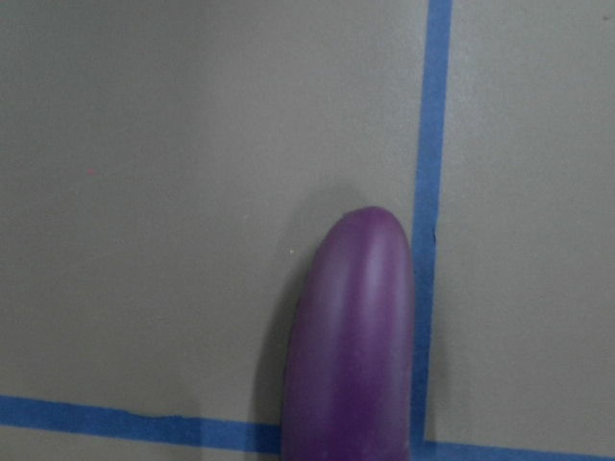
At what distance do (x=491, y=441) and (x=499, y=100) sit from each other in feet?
0.440

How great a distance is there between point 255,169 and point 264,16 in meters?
0.063

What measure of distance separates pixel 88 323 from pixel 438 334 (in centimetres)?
13.0

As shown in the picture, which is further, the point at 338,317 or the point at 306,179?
the point at 306,179

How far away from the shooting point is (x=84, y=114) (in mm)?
169

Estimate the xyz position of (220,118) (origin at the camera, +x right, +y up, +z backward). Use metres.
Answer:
(-0.034, 0.044, -0.173)

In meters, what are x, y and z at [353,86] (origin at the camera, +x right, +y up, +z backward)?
(0.018, 0.058, -0.179)

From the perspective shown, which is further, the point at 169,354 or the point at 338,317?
the point at 169,354

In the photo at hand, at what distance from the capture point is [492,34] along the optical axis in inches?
7.33

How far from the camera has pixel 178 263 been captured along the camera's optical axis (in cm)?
16.6

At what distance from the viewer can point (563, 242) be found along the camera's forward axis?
17.8 cm

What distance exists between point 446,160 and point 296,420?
0.369ft

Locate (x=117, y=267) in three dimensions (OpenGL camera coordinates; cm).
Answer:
(-7.0, -1.3, -16.4)

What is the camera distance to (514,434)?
6.62 inches

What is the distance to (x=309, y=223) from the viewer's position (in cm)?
17.1

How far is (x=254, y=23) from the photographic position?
0.179m

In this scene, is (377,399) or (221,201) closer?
(377,399)

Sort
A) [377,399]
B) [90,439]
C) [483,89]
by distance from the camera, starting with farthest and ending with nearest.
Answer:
[483,89] > [90,439] > [377,399]

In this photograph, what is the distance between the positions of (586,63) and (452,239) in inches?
3.83

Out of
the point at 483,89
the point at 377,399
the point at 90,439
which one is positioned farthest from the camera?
the point at 483,89

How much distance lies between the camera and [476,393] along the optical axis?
0.169 meters

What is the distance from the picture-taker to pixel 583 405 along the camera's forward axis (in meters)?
0.171
